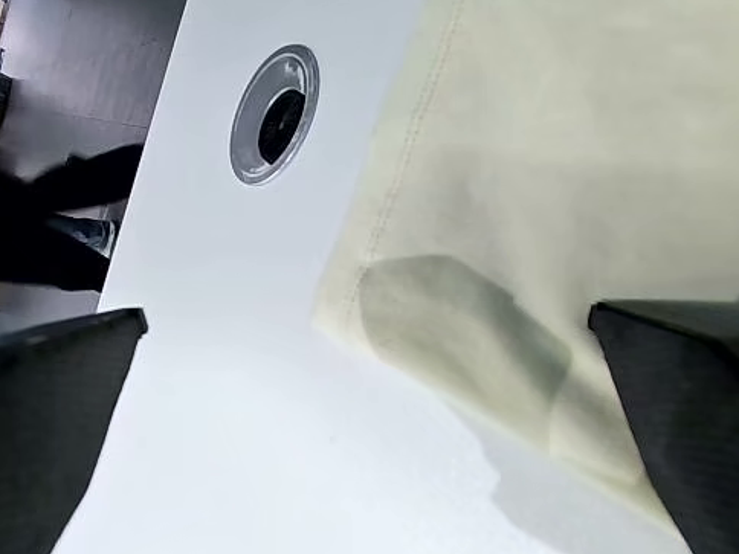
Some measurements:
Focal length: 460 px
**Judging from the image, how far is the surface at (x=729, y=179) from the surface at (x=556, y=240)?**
Around 3.4 cm.

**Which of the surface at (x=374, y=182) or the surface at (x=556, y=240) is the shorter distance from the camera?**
The surface at (x=556, y=240).

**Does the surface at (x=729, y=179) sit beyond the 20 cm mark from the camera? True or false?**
False.

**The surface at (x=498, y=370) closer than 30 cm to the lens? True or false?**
True.

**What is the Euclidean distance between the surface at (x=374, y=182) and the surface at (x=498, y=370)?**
Around 8.3 cm.

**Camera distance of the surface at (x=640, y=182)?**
Around 9.6 cm.

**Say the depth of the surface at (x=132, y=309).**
Around 9.9 cm.

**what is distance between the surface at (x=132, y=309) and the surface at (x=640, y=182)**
Around 10.9 cm.

